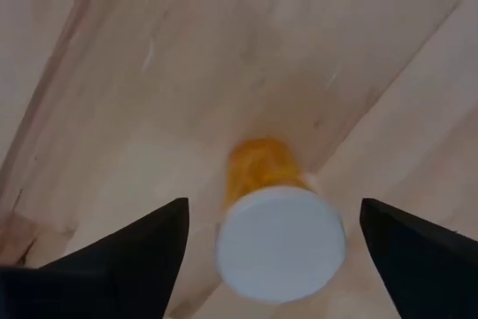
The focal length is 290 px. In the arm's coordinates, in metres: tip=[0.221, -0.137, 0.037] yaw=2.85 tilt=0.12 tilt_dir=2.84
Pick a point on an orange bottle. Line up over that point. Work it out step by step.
Orange bottle: pixel (273, 225)
Spot straight below the gripper: (279, 212)
Error right in the image ≈ -0.005 m
Error up in the image ≈ 0.004 m
Image right, in the arm's axes = (cos(yaw), sin(yaw)) = (cos(2.85), sin(2.85)) = (-0.958, 0.287)
Image up, in the arm's axes = (-sin(yaw), cos(yaw)) = (-0.287, -0.958)
Move = error right * image right + error up * image up = -0.005 * (-0.958, 0.287) + 0.004 * (-0.287, -0.958) = (0.004, -0.005) m
Target = tip + move = (0.221, -0.137) + (0.004, -0.005) = (0.225, -0.142) m
Distance to move = sqrt(0.004^2 + (-0.005)^2) = 0.006 m
Lined up before moving (within 0.02 m)? 0.006 < 0.02, so yes
